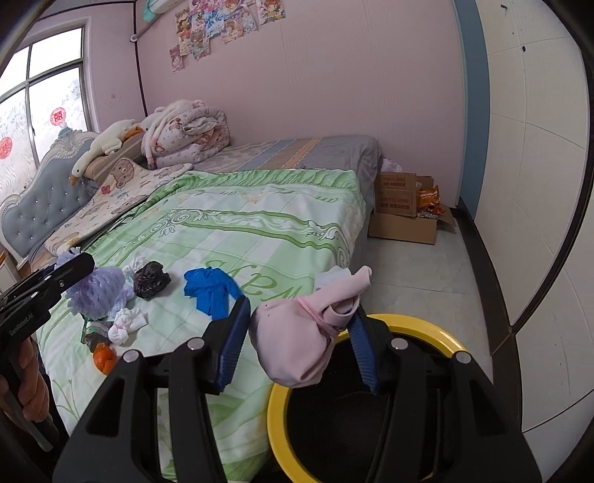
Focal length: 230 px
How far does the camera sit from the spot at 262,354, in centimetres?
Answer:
9.5 cm
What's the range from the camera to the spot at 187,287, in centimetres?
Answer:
35.2 cm
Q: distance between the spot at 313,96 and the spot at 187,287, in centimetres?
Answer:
151.3 cm
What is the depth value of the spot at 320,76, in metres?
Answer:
1.252 m
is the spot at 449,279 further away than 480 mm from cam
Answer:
yes
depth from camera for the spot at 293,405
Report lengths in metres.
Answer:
0.240 m
